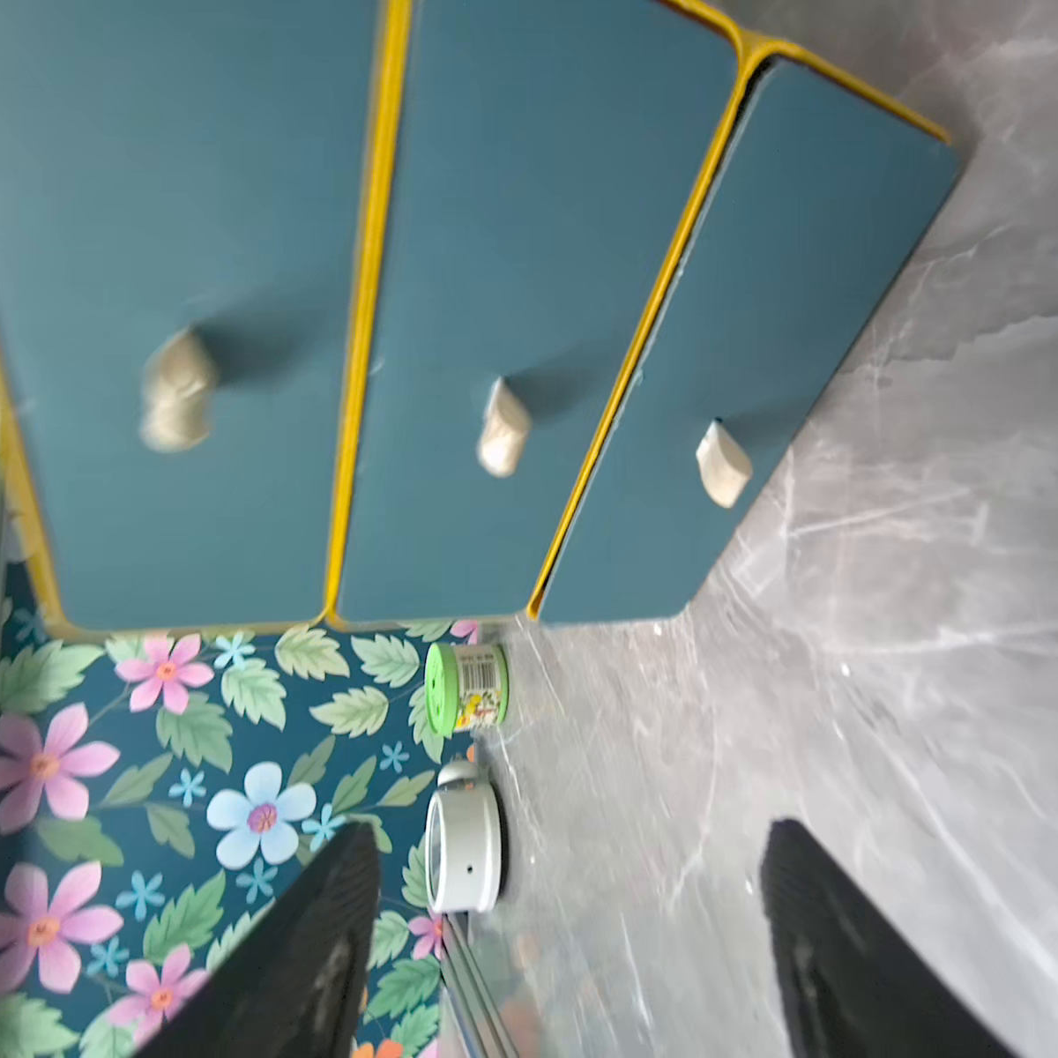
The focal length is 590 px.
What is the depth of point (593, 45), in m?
0.12
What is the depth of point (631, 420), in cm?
18.4
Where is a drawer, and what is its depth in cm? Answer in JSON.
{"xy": [835, 182], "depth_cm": 15.2}
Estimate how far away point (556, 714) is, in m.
0.38
